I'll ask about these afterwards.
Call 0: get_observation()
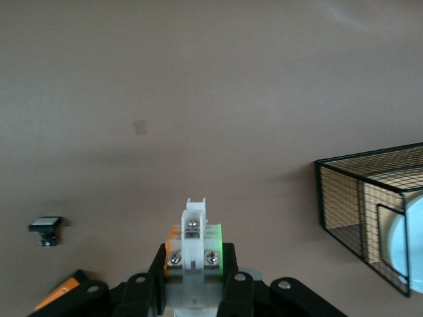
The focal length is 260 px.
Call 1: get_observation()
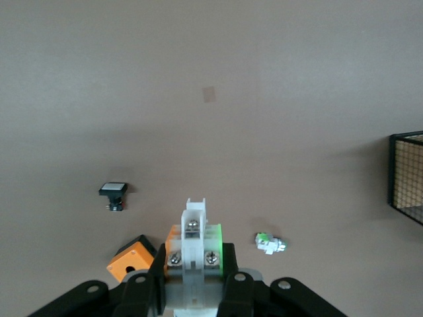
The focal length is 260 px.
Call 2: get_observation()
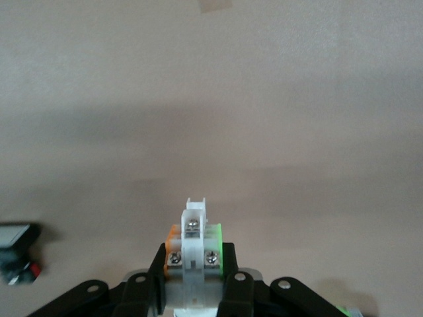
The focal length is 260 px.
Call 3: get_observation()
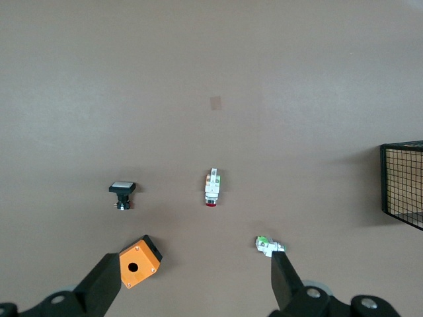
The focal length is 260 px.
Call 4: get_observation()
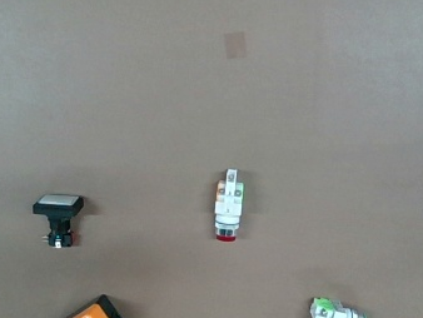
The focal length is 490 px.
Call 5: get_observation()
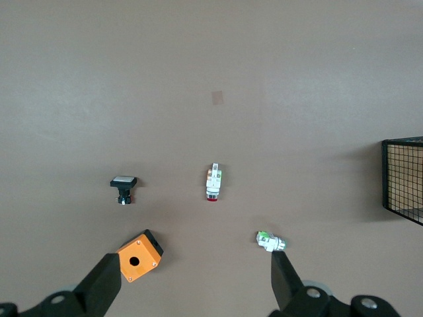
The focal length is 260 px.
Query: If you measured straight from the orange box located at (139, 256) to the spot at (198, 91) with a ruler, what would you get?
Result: 37.8 centimetres
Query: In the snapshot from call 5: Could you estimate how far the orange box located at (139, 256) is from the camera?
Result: 54.6 centimetres
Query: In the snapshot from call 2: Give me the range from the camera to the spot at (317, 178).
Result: 22.6 centimetres
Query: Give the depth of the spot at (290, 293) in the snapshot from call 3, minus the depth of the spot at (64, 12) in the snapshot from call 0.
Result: -37.2 centimetres
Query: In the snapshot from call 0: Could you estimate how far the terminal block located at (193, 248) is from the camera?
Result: 13.2 centimetres
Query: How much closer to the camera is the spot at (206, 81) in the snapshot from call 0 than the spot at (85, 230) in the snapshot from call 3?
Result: 8.4 centimetres
